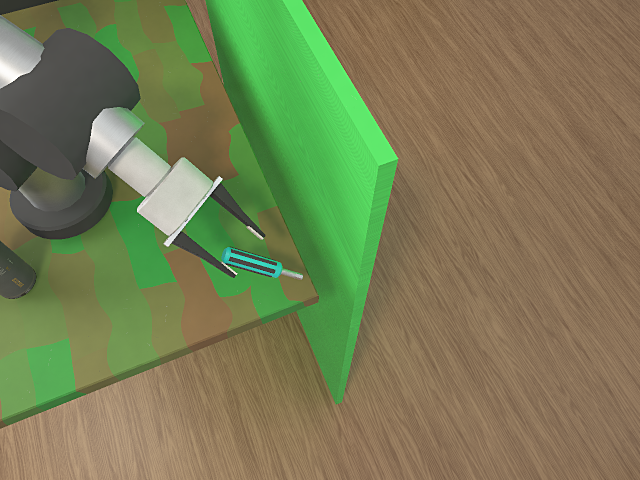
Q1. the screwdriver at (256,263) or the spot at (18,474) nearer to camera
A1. Closer: the screwdriver at (256,263)

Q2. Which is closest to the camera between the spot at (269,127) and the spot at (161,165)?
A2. Going with the spot at (161,165).

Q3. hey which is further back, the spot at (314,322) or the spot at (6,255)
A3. I'd go with the spot at (314,322).

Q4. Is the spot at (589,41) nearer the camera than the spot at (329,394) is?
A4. No.

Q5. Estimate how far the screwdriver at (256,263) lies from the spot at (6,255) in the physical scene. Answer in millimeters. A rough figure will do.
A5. Estimated: 323 mm.

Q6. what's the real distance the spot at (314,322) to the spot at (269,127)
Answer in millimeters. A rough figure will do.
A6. Just about 579 mm.

